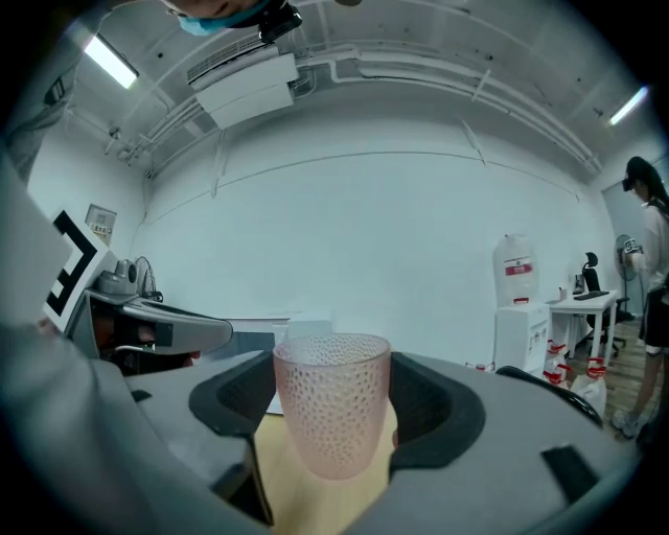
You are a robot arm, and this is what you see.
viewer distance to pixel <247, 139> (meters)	1.241
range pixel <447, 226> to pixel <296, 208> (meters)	1.059
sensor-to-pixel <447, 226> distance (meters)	0.916
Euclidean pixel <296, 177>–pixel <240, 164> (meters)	0.660
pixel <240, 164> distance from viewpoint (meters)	1.197
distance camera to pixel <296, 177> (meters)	1.098
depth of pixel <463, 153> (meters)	0.957
